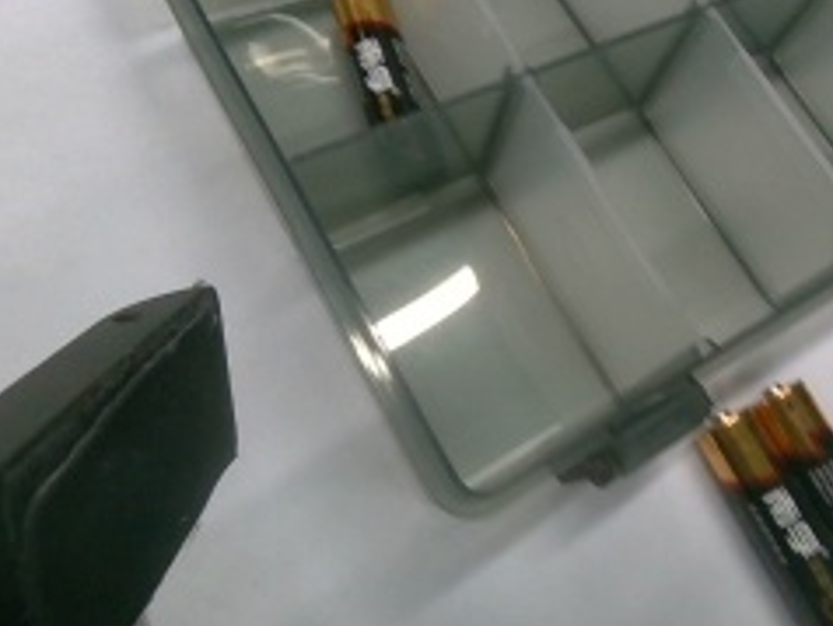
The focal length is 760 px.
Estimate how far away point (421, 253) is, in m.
0.171
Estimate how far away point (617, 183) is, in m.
0.190
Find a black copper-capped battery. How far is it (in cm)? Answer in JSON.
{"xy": [796, 547], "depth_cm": 15.7}
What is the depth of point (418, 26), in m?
0.174
